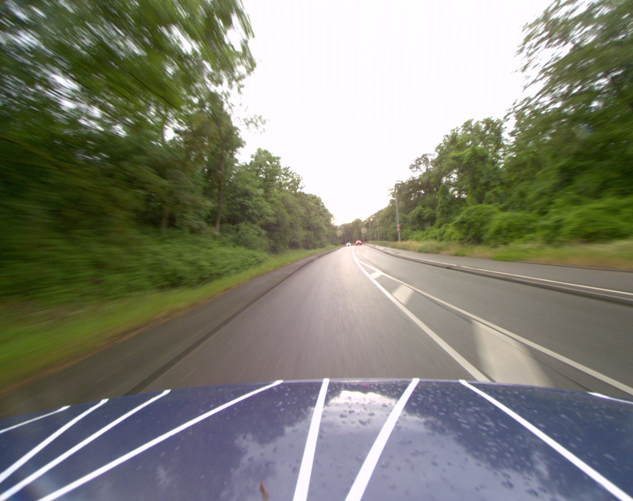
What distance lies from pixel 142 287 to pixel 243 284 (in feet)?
10.6

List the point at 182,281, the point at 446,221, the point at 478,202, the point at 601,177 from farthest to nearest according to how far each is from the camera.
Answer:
1. the point at 446,221
2. the point at 478,202
3. the point at 601,177
4. the point at 182,281

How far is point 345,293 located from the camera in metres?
8.70

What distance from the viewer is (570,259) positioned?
978 centimetres

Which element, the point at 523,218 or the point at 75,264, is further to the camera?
the point at 523,218

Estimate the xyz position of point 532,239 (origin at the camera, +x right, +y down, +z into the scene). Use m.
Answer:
(11.84, -0.57, 14.06)

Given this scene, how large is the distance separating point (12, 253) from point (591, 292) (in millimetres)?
14460

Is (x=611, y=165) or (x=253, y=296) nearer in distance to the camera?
(x=253, y=296)

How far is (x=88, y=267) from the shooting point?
323 inches

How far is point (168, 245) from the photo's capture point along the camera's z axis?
1285cm

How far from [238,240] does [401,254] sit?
52.4 feet

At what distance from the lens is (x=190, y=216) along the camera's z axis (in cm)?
1556

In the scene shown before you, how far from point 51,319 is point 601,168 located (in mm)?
24994

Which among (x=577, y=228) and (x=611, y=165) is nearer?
(x=577, y=228)

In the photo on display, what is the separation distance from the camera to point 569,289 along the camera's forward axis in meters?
7.01

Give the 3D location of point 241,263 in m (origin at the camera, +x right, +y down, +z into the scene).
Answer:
(-4.04, 0.71, 14.58)

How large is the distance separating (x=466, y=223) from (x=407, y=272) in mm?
9367

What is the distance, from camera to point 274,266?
16358mm

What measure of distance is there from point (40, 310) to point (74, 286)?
1.17m

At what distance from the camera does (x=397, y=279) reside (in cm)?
1120

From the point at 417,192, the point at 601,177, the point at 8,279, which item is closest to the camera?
the point at 8,279

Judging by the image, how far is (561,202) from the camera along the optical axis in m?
14.9

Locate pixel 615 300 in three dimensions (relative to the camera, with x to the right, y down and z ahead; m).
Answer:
(6.80, 1.13, 5.77)
